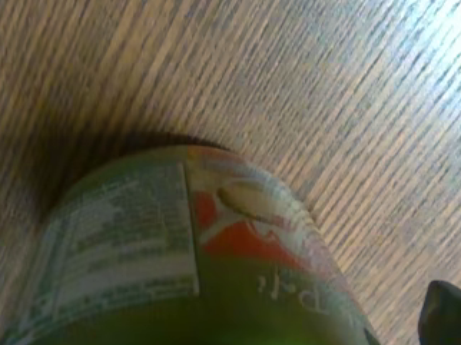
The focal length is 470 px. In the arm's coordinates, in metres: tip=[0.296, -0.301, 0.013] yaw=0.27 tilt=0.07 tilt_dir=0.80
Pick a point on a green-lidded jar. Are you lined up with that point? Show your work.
Green-lidded jar: at (185, 299)
Where the gripper would land: (177, 243)
Error right in the picture ≈ -0.001 m
Error up in the picture ≈ 0.028 m (measured in the arm's xy plane; from this camera angle, the point appears below the landing spot)
Picture right, in the arm's axes = (cos(yaw), sin(yaw)) = (cos(0.27), sin(0.27)) = (0.964, 0.267)
Picture up, in the arm's axes = (-sin(yaw), cos(yaw)) = (-0.267, 0.964)
Move = error right · picture right + error up · picture up = -0.001 · (0.964, 0.267) + 0.028 · (-0.267, 0.964) = (-0.008, 0.027) m
Target = tip + move = (0.296, -0.301) + (-0.008, 0.027) = (0.288, -0.274) m
Distance to move = √((-0.008)² + 0.027²) = 0.028 m
Lined up (within 0.02 m)? 0.028 ≥ 0.02, so no
